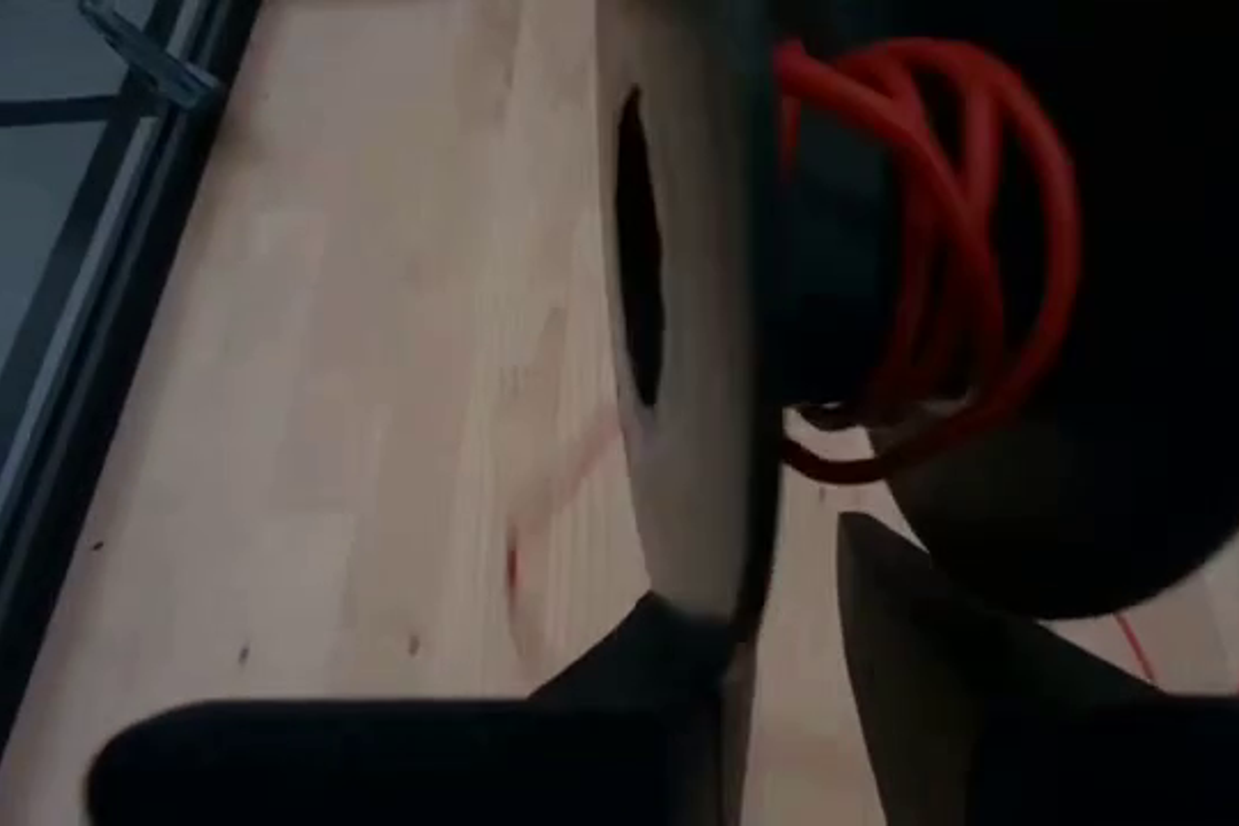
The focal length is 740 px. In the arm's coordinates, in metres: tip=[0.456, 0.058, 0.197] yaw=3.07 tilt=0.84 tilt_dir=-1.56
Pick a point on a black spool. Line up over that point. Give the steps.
Black spool: pixel (1072, 345)
Spot straight below the gripper: (800, 548)
Offset right in the image ≈ 0.023 m
Offset up in the image ≈ 0.001 m
Image right, in the arm's axes = (cos(yaw), sin(yaw)) = (cos(3.07), sin(3.07)) = (-0.997, 0.072)
Image up, in the arm's axes = (-sin(yaw), cos(yaw)) = (-0.072, -0.997)
Move = offset right × image right + offset up × image up = 0.023 × (-0.997, 0.072) + 0.001 × (-0.072, -0.997) = (-0.023, 0.001) m
Target = tip + move = (0.456, 0.058) + (-0.023, 0.001) = (0.433, 0.059) m
Length of the move = √((-0.023)² + 0.001²) = 0.023 m
Lined up before the move (within 0.02 m)? 0.023 ≥ 0.02, so no
